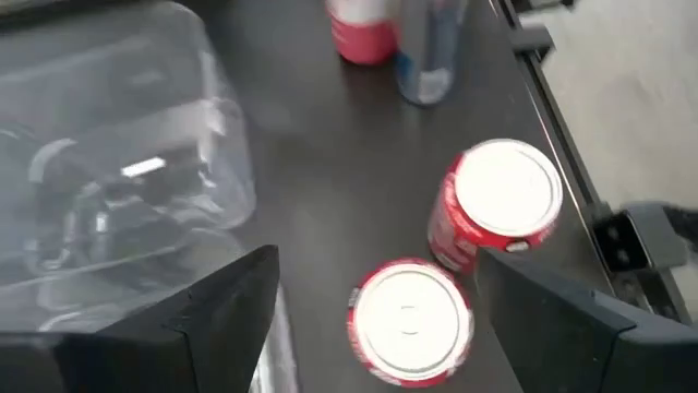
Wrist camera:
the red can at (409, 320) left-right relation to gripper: right
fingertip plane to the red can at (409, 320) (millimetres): 35
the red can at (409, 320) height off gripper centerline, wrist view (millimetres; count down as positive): 50
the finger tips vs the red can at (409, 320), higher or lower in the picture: higher
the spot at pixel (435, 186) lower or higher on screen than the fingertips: higher
